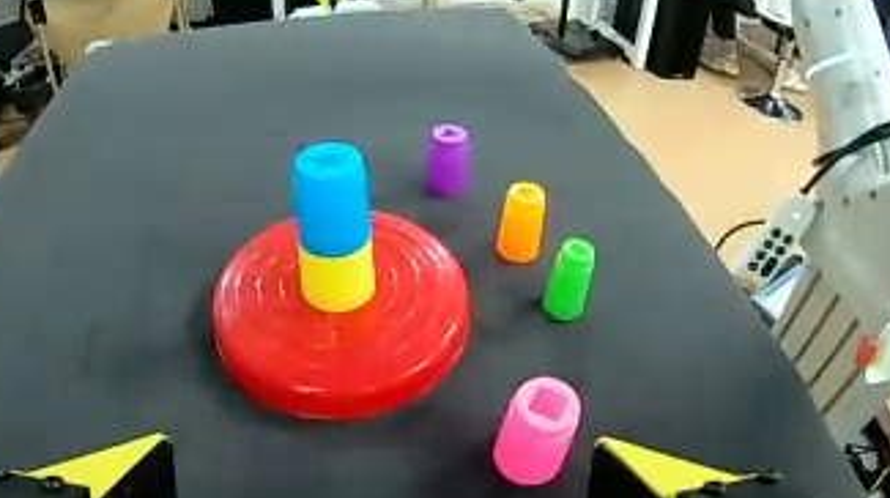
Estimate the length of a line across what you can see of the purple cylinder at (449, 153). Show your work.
Actual span ≈ 6.0 cm
Edge pixels: (449, 124), (449, 195)
Span in pixels = 195 − 124 = 71 px
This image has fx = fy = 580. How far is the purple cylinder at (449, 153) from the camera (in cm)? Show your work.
Depth = focal length × actual span ÷ span in pixels = 580 × 6.0 ÷ 71 = 49.0 cm
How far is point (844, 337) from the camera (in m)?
0.463
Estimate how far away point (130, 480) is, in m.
0.083
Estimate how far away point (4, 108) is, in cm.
226.6
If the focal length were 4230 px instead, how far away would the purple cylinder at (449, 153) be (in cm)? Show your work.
Depth = focal length × actual span ÷ span in pixels = 4230 × 6.0 ÷ 71 = 357.5 cm
